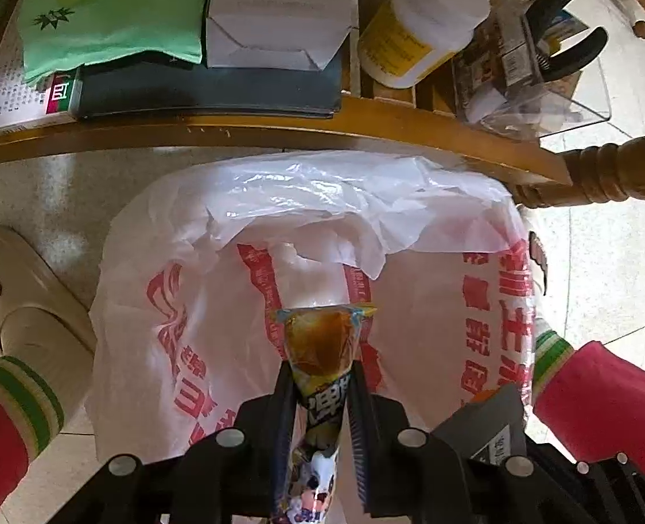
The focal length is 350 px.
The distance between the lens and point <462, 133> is 22 cm.
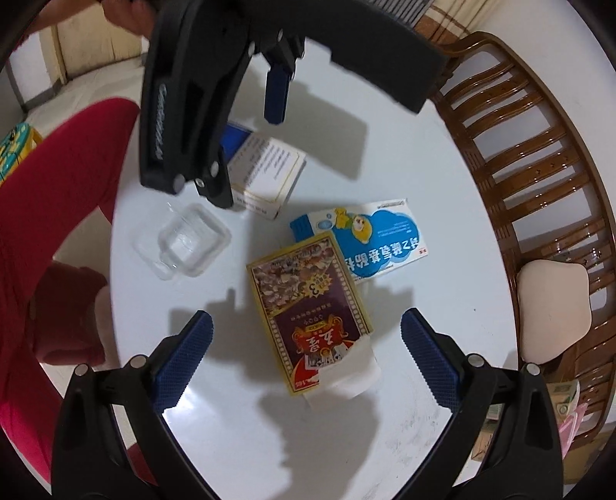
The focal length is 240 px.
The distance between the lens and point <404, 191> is 24 cm.
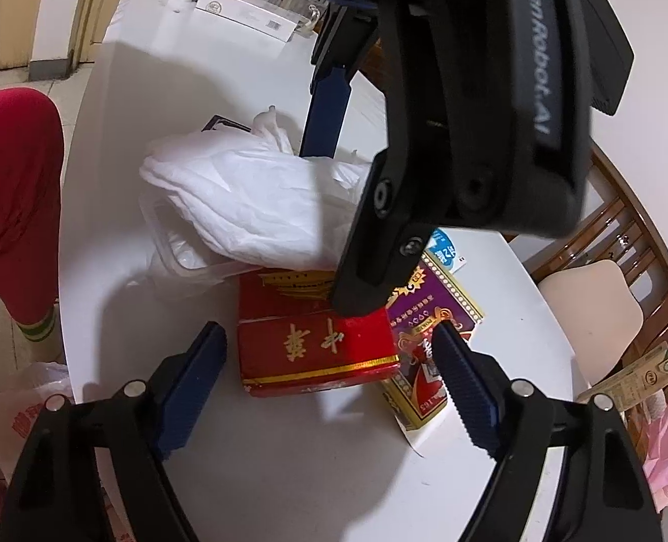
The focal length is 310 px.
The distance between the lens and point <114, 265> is 12 cm.
